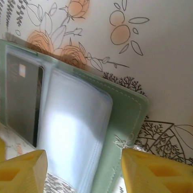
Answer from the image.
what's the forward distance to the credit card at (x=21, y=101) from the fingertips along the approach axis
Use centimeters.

~7.9 cm

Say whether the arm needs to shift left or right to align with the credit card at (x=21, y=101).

left

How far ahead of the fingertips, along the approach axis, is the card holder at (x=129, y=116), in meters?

~0.014 m

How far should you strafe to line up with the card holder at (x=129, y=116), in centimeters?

right 2.9 cm

